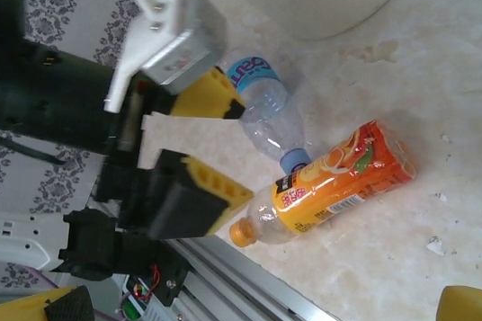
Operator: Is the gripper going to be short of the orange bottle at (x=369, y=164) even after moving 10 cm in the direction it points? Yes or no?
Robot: Yes
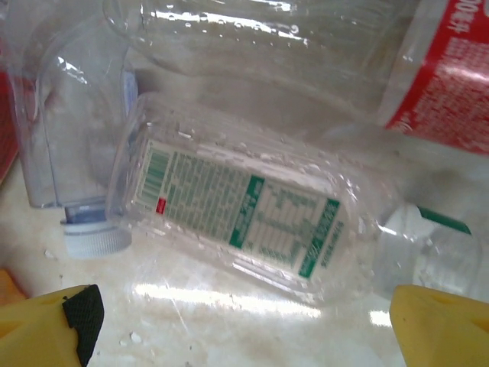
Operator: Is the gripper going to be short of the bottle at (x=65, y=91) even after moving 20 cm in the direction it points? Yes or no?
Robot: No
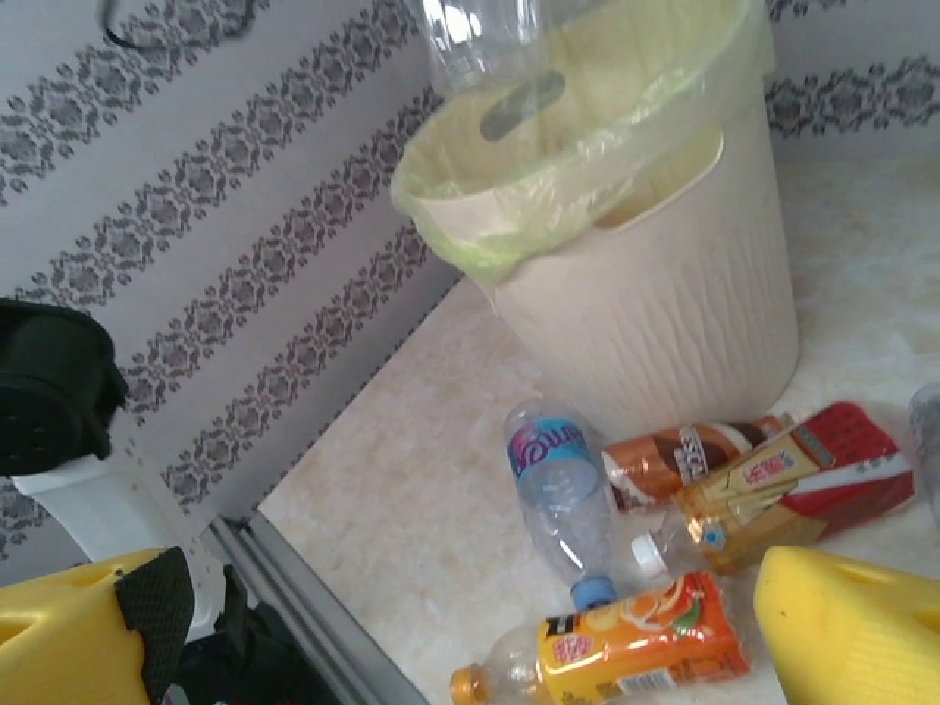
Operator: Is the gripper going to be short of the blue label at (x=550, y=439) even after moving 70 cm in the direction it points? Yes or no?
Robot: No
